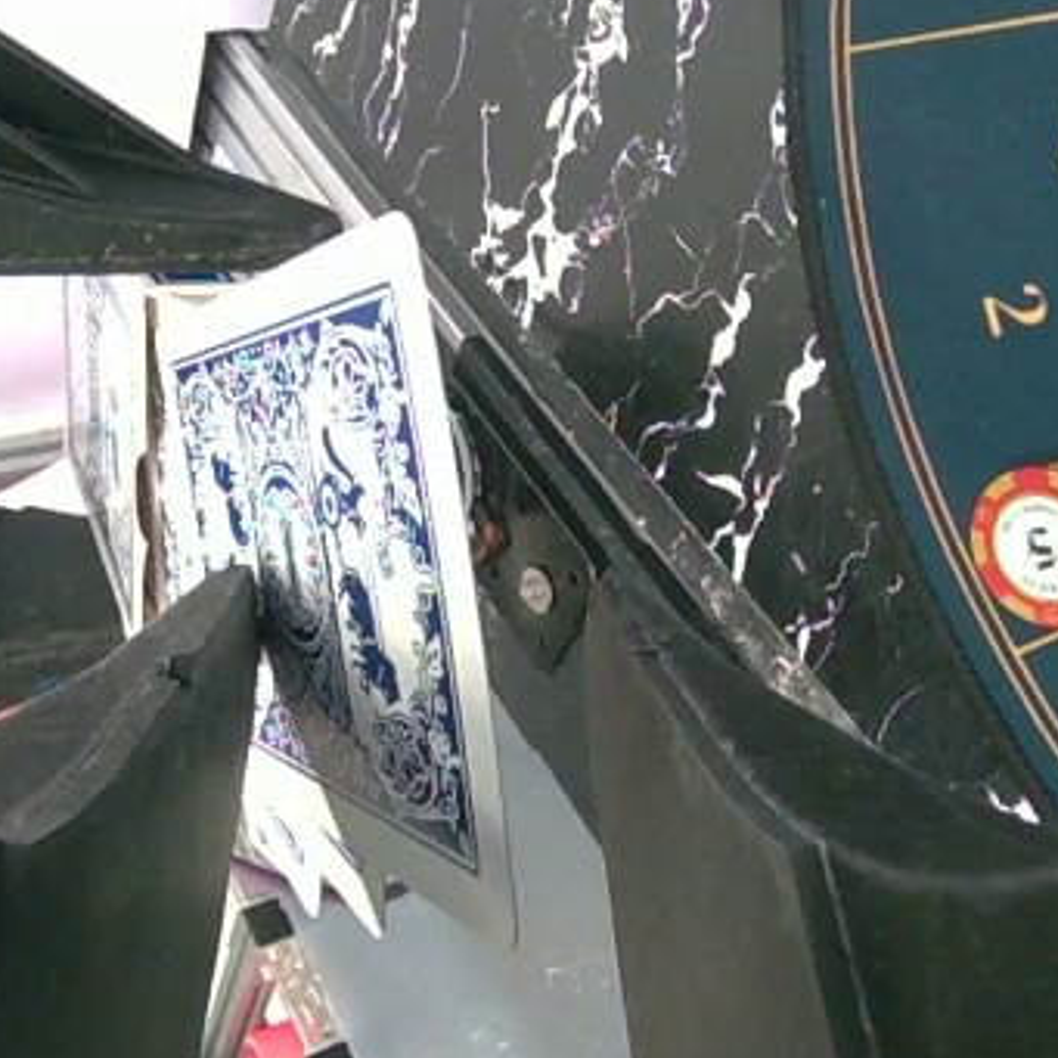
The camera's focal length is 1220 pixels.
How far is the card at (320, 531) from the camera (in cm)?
12.7
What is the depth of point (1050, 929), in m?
0.045
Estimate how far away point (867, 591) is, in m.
0.365
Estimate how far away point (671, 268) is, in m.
0.415
